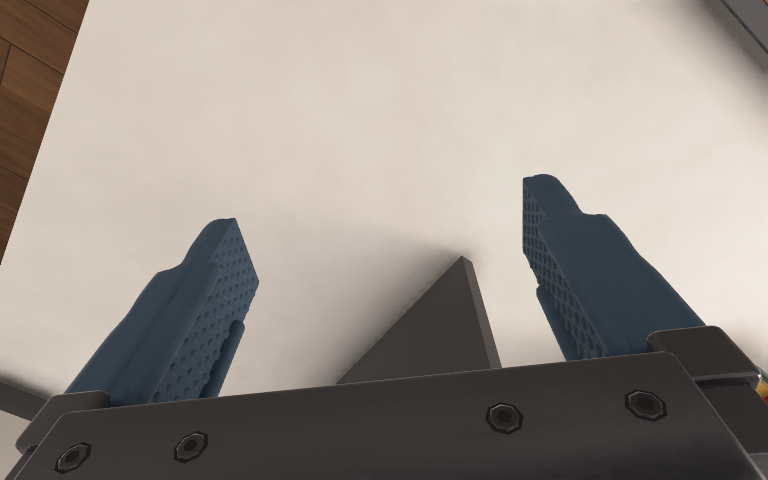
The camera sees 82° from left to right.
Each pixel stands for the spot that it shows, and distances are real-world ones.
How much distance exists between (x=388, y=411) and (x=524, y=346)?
551 millimetres

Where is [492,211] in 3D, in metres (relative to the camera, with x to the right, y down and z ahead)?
(0.115, -0.030, 0.471)

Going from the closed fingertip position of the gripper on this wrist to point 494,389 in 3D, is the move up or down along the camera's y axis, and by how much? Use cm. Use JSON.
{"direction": "down", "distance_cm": 2.3}

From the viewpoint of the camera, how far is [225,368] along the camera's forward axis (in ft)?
0.406

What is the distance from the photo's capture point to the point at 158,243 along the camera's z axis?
49.6 cm

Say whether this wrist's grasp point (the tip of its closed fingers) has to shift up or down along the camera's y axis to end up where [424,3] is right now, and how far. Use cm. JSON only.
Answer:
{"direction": "up", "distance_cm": 19.5}

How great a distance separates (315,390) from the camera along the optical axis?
67 mm

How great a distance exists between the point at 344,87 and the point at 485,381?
0.382 metres

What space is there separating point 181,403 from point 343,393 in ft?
0.085

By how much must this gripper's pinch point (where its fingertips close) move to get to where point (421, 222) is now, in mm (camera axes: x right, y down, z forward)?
(41, -17, 325)

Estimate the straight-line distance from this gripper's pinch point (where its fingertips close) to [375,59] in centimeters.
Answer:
28.8

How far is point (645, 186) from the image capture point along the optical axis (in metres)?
0.454

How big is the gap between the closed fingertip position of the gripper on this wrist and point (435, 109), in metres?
0.293

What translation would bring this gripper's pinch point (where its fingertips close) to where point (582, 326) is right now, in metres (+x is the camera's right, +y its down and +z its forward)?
(0.046, 0.022, -0.053)

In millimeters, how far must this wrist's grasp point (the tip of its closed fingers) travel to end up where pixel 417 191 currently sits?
312

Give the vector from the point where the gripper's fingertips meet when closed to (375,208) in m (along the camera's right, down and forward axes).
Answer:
(-0.008, -0.031, 0.317)

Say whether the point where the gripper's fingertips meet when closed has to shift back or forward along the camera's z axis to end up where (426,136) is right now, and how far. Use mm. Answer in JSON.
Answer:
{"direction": "forward", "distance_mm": 276}

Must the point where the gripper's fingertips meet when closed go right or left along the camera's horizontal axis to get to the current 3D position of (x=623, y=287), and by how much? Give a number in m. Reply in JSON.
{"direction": "right", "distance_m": 0.049}

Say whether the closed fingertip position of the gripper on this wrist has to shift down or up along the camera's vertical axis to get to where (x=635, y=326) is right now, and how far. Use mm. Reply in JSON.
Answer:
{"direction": "down", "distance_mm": 18}

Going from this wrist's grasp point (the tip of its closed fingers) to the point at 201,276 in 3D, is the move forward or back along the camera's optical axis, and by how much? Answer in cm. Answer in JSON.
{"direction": "back", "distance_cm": 3.2}
